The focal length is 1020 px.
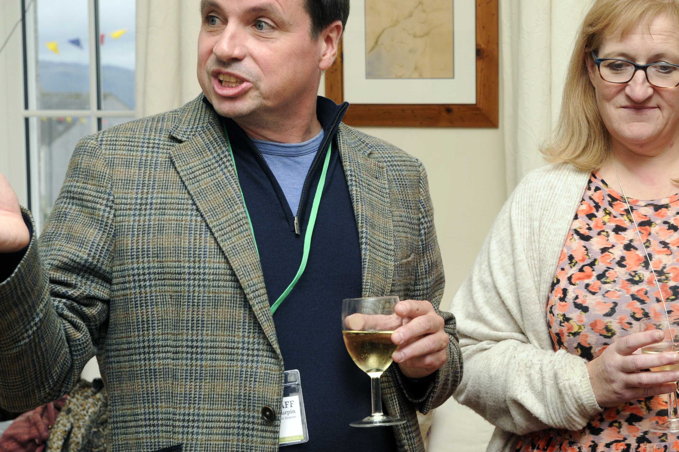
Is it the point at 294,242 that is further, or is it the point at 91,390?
the point at 91,390

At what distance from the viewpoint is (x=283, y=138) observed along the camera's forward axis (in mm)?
1539

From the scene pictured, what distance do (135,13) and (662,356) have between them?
8.97 ft

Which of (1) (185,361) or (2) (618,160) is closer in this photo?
(1) (185,361)

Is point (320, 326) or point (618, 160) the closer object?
point (320, 326)

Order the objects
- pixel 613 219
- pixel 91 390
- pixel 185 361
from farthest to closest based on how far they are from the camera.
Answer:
pixel 91 390 > pixel 613 219 > pixel 185 361

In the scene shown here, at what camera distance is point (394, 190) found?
1.59 meters

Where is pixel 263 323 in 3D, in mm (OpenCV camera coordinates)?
(-100, 128, 1360)

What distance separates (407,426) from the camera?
1505mm

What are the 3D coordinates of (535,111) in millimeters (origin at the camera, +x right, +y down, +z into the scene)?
(577, -336, 2982)

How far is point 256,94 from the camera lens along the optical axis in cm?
143

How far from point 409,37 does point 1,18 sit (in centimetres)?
199

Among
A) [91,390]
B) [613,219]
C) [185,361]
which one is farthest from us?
[91,390]

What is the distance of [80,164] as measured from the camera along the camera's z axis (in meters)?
1.41

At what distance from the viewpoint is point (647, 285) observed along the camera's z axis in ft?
5.13

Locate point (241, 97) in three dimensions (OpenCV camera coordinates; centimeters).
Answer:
(-14, -18, 143)

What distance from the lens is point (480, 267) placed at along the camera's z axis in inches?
70.3

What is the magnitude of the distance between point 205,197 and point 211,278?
114 mm

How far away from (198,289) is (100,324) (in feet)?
0.48

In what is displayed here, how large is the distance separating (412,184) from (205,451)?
55cm

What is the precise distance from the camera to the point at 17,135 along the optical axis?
4.49 metres

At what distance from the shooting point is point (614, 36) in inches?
65.2

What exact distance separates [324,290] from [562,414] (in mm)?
427
